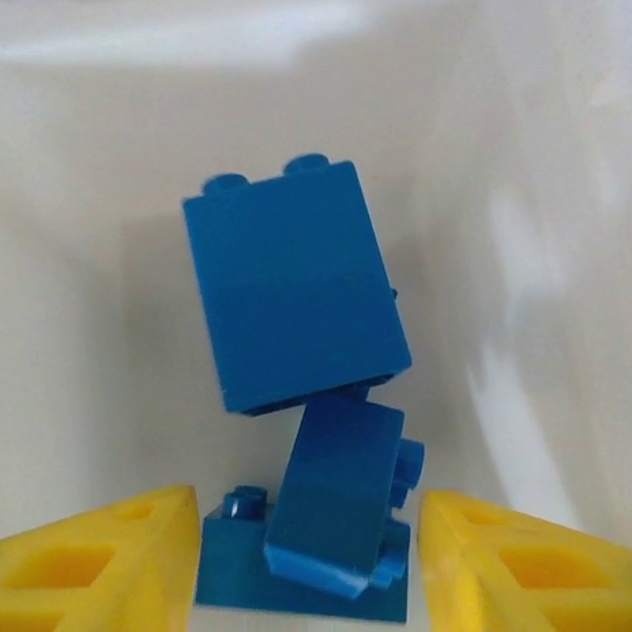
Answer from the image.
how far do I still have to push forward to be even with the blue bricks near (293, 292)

Around 1.5 centimeters

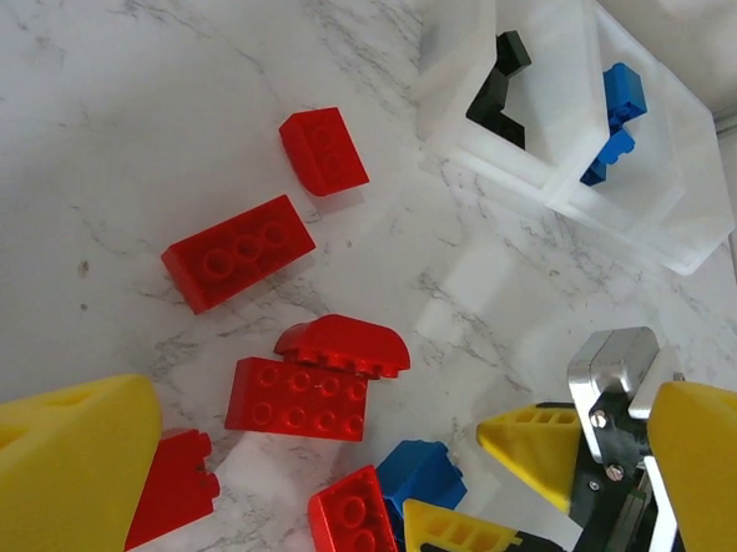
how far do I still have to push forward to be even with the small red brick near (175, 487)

Around 4.1 centimeters

